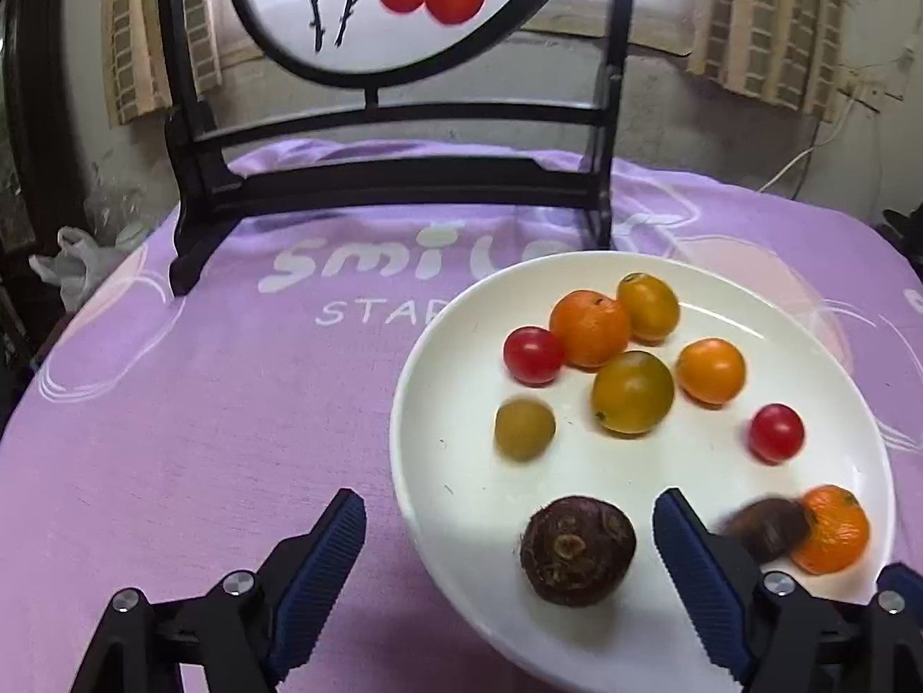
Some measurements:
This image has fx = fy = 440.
What gripper opening do I need for the small yellow fruit at (634,387)?
Answer:
4.1 cm wide.
Which object, the small yellow fruit at (634,387) or the white plate at (630,649), has more distance to the camera?
Answer:
The small yellow fruit is deeper.
how far the dark wrinkled fruit at (579,544) from the white plate at (630,649)
Answer:
~4.8 cm
